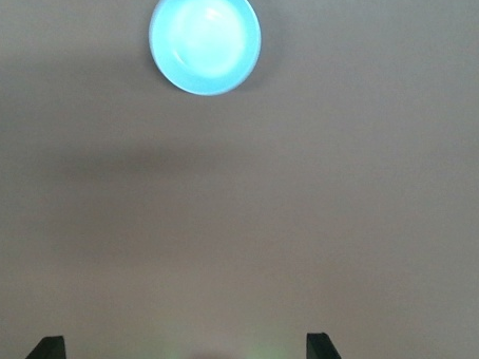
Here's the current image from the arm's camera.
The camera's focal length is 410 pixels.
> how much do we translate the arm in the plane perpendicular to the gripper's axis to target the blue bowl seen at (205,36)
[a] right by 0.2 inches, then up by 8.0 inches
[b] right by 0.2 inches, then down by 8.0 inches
[a]
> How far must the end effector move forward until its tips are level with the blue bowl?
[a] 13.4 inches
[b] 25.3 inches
[a]
